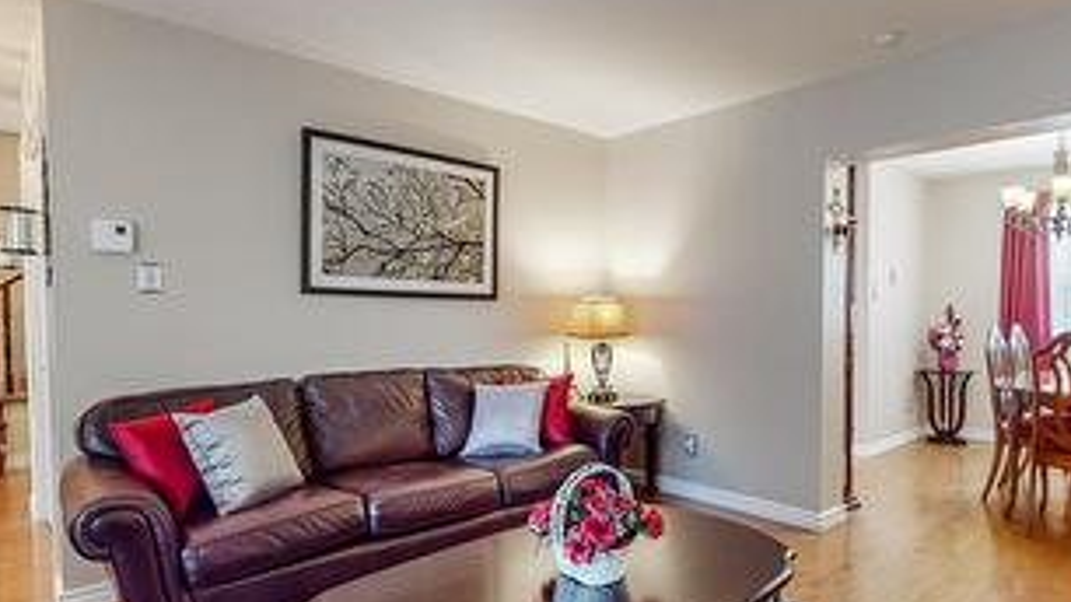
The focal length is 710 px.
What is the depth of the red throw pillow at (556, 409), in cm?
356.7
